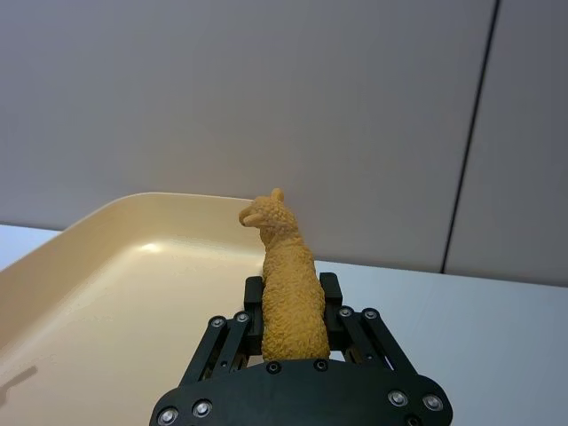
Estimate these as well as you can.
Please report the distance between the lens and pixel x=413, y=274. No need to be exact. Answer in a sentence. The depth of pixel x=413, y=274 is 43 cm.
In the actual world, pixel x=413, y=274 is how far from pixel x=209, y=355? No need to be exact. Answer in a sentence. Pixel x=209, y=355 lies at a distance from pixel x=413, y=274 of about 36 cm.
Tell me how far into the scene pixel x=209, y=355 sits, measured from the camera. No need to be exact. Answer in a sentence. The image puts pixel x=209, y=355 at a depth of 13 cm.
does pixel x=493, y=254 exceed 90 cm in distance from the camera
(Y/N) N.
